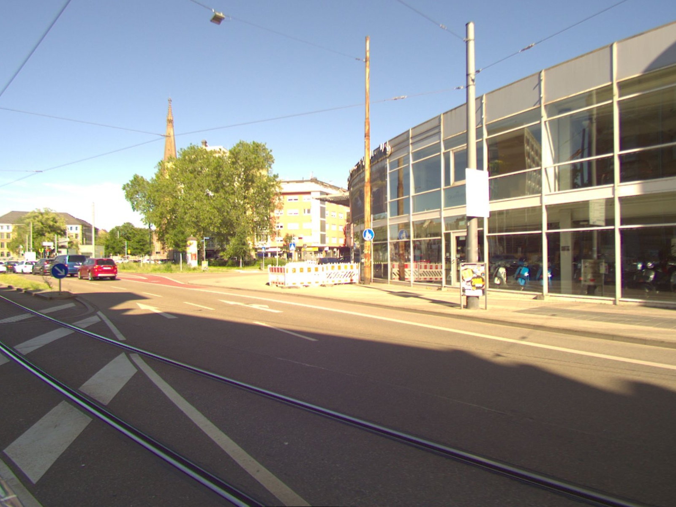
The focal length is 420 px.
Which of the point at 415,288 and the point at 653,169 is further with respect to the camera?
the point at 415,288

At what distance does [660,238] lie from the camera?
28.2 metres

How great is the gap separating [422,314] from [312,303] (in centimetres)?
436

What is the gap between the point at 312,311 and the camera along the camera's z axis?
487 inches

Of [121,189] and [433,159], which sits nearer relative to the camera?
[433,159]

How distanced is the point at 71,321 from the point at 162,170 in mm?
74398

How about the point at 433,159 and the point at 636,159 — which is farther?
the point at 636,159

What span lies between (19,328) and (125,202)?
71909 millimetres

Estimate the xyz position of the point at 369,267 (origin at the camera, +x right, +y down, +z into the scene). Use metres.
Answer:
(1.99, 0.89, 27.58)

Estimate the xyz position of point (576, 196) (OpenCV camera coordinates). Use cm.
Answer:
(705, -164, 1305)

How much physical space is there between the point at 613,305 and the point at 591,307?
3.69 ft

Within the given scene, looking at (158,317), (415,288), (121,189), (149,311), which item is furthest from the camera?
(121,189)

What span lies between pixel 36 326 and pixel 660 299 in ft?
49.4

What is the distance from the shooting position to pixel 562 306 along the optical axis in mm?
11972

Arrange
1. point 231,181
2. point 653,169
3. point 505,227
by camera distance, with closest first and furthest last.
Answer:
point 653,169
point 505,227
point 231,181

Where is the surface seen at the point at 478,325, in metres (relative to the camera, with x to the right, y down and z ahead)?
(3.15, 1.58, 9.76)

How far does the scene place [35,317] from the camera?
1045 centimetres

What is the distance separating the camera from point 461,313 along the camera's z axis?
1114cm

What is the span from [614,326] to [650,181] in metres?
5.02

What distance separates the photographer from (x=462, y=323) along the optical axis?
397 inches

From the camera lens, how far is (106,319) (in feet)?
33.0

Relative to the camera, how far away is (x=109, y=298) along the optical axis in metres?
16.1

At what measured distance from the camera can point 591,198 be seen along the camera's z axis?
1287cm
